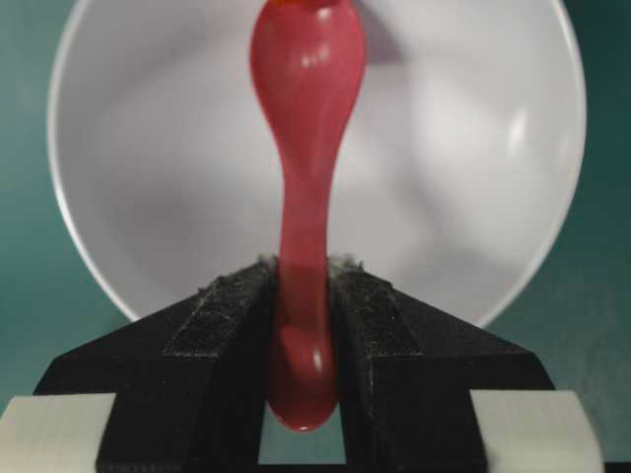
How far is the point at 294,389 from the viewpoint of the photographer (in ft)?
0.494

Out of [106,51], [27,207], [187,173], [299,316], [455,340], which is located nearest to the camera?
[455,340]

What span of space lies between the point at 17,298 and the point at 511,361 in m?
0.267

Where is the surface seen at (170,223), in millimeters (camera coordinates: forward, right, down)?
(235, -52, -8)

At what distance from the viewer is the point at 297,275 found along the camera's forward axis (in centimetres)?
15.9

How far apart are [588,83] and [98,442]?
221 millimetres

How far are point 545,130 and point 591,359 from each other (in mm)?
112

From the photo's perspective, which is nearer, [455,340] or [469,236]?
[455,340]

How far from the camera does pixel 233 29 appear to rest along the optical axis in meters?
0.226

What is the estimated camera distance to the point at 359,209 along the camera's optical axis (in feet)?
0.815

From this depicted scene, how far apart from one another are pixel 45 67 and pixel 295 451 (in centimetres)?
19.9

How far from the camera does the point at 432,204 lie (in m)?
0.233

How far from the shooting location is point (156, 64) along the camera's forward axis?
8.68 inches

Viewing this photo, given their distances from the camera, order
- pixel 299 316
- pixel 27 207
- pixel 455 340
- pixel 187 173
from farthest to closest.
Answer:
pixel 27 207 > pixel 187 173 > pixel 299 316 > pixel 455 340

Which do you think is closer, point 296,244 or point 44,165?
point 296,244

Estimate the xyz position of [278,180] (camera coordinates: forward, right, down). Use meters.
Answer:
(0.251, -0.013, -0.025)

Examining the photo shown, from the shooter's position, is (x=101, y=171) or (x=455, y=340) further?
(x=101, y=171)

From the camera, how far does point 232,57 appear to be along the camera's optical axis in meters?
0.233

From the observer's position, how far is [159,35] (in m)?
0.214

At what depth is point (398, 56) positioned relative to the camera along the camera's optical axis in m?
0.230

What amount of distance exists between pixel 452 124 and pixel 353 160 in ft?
0.137

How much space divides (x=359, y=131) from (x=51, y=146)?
4.36 inches

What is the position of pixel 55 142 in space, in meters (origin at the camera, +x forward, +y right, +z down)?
(0.202, -0.081, -0.033)
